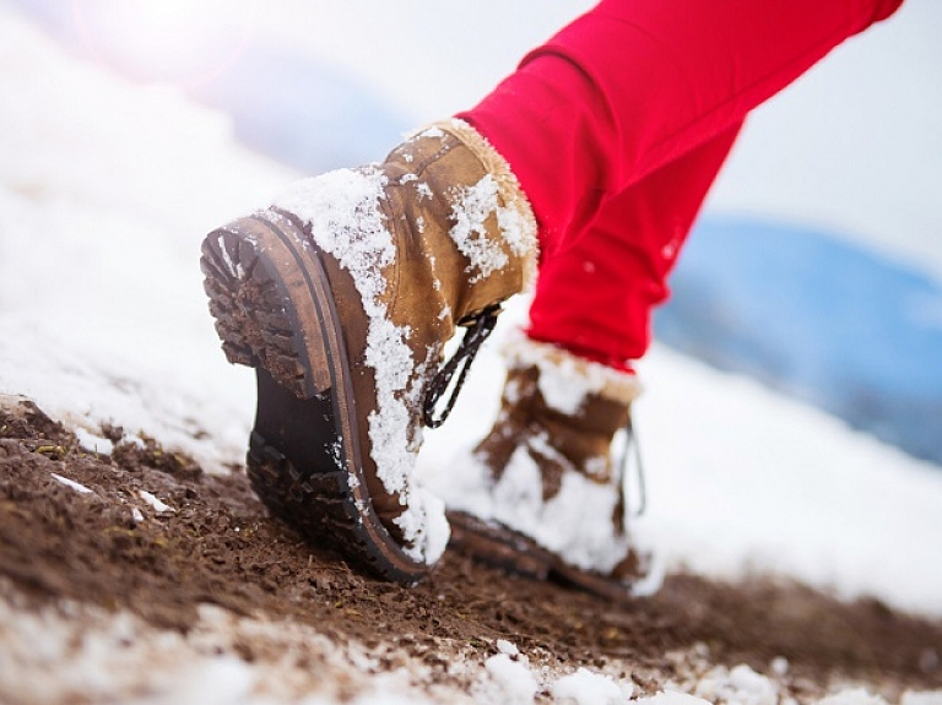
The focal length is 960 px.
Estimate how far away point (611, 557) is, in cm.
77.8
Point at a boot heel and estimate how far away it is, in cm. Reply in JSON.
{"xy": [269, 299], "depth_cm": 49.4}
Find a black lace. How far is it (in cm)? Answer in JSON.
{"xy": [455, 363], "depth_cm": 57.5}
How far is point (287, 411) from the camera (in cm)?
54.3
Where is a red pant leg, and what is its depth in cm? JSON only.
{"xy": [623, 262], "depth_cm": 75.2}
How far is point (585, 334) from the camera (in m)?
0.764
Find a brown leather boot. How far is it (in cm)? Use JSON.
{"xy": [367, 330], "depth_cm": 52.7}
